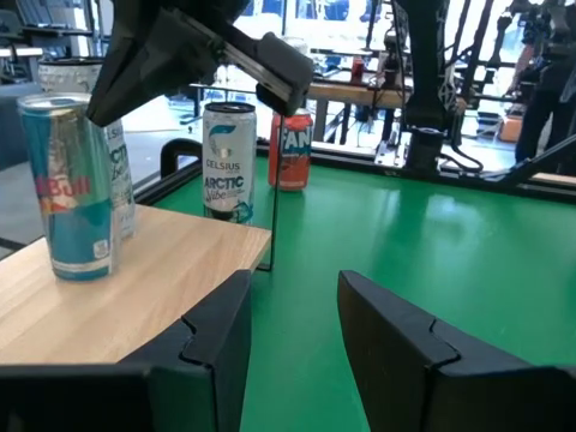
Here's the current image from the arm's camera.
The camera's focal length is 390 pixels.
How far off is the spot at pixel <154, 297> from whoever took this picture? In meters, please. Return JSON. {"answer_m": 0.292}
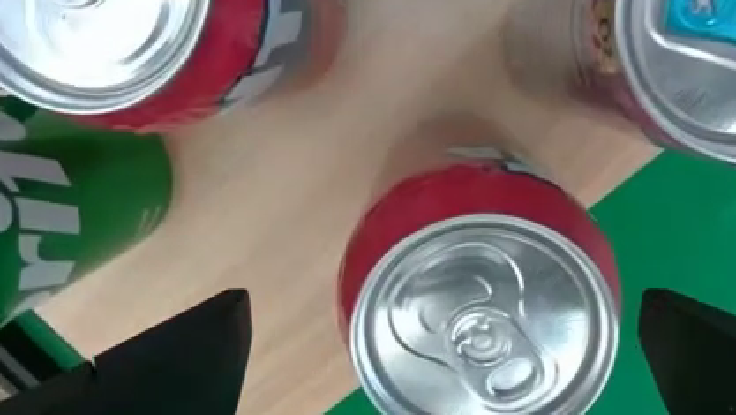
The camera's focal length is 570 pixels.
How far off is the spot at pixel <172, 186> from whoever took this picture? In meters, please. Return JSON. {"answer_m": 0.233}
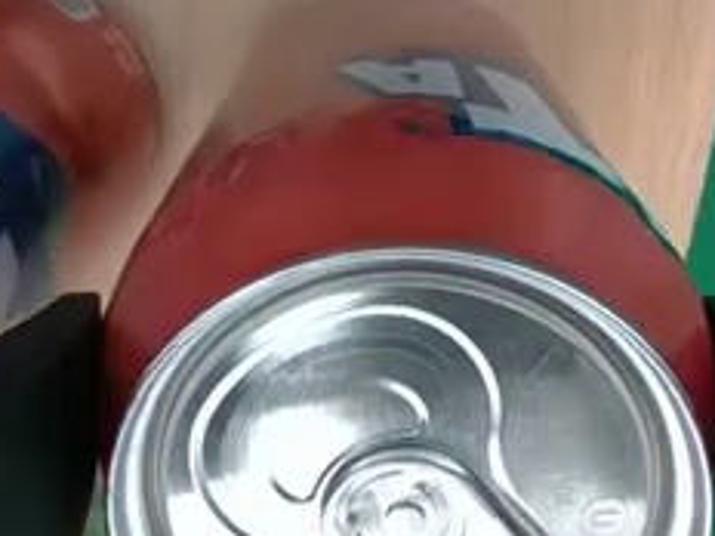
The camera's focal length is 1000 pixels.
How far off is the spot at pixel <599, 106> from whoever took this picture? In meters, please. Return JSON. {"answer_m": 0.196}
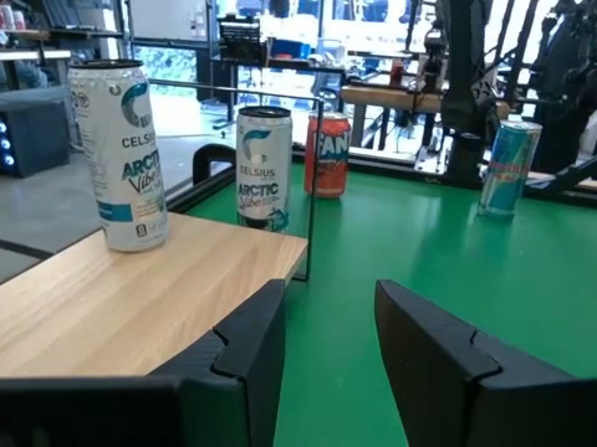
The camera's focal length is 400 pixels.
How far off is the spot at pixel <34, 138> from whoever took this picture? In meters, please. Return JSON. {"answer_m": 3.353}
